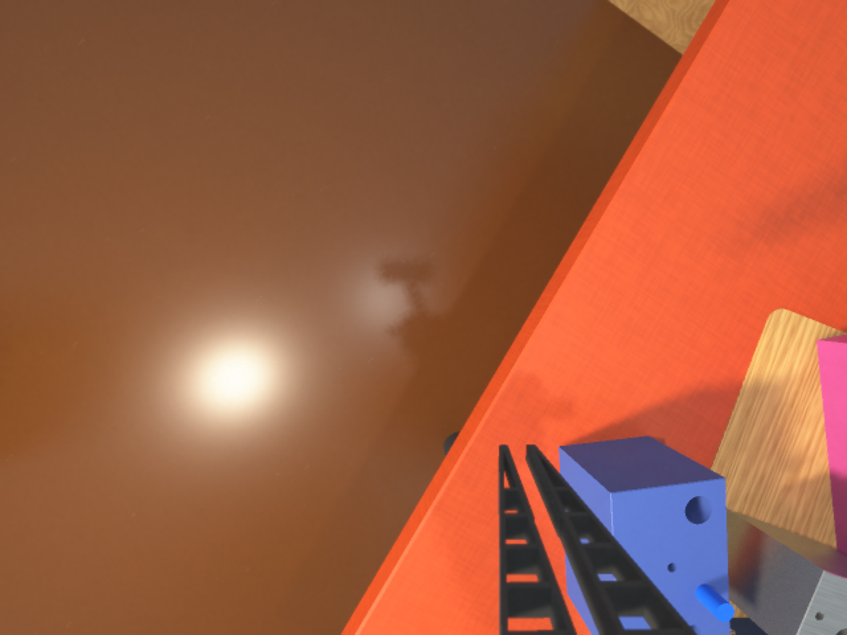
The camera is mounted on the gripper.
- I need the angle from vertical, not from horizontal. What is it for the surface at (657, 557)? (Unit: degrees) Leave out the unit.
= 90
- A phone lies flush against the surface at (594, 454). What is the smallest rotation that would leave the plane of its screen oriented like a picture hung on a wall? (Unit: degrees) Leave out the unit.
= 0
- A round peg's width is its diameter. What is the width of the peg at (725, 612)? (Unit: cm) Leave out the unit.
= 1.0
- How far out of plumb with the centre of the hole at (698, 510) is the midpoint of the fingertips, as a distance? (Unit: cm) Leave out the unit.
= 14.1
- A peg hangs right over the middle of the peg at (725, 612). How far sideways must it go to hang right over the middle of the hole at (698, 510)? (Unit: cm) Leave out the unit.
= 4.9
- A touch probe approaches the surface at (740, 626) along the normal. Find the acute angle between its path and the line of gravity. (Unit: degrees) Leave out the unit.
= 90
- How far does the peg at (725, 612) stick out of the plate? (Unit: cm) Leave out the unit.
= 1.4
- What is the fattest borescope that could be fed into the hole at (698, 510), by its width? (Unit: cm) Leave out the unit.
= 1.6
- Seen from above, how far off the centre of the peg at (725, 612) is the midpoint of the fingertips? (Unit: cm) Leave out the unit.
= 17.2
